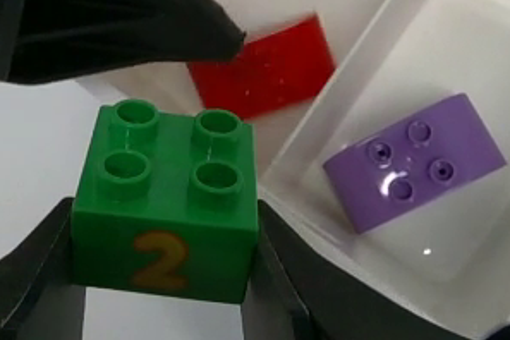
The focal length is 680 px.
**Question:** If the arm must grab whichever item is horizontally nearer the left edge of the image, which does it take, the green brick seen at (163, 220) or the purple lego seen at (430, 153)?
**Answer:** The green brick.

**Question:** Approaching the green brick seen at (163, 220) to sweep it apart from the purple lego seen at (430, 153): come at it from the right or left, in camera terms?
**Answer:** Right.

